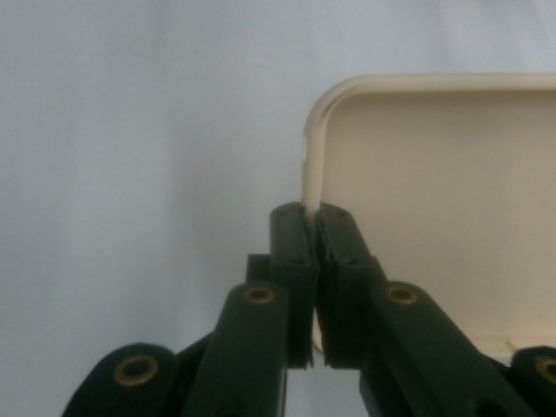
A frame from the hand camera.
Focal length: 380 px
- distance camera to pixel (355, 204): 12.6 centimeters
- range pixel (127, 198) to pixel (49, 379): 7.5 centimeters
- pixel (49, 379) z-depth: 13.8 centimeters
